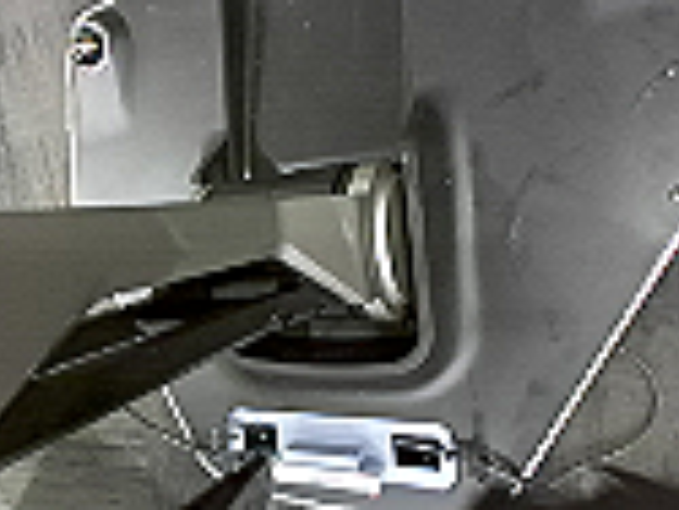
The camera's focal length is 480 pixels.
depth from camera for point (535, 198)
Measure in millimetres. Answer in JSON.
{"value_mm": 367}
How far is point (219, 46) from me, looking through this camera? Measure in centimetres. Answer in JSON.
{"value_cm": 48.3}
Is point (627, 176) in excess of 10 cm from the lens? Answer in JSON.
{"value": true}
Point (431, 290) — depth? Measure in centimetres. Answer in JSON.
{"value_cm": 39.8}
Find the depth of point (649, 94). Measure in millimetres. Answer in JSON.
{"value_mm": 336}
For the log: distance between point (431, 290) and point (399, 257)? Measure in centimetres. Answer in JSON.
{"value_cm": 4.9}
